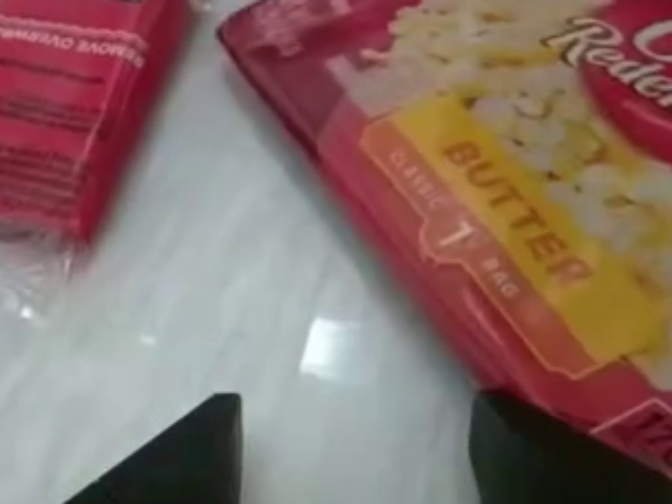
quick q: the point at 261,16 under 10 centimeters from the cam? nope
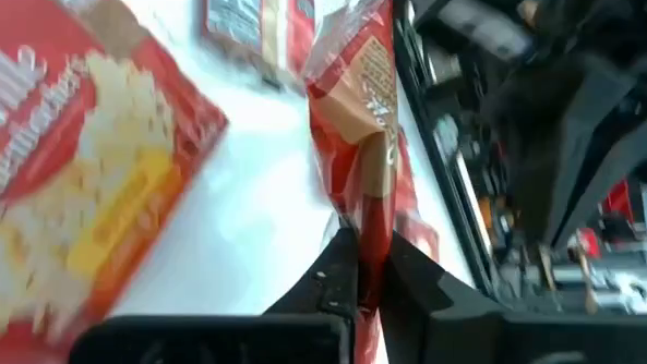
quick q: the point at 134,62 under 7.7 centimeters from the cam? nope
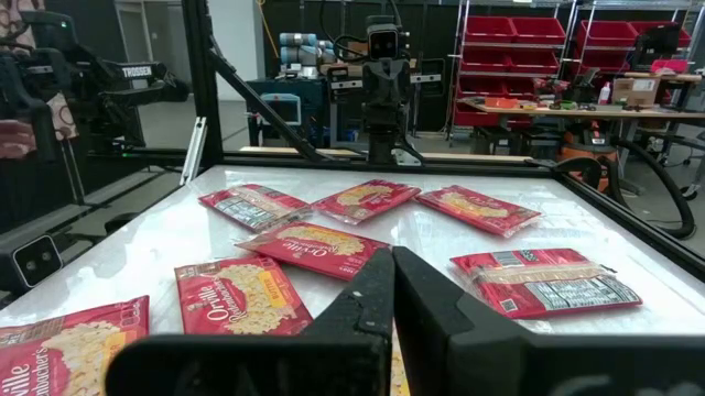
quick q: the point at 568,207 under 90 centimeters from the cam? yep
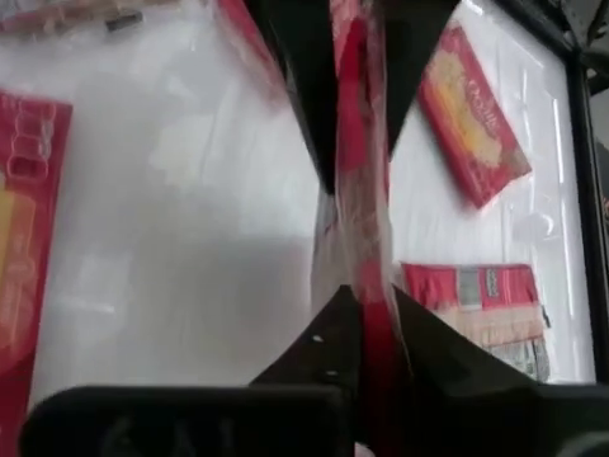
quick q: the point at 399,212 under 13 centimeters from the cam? nope
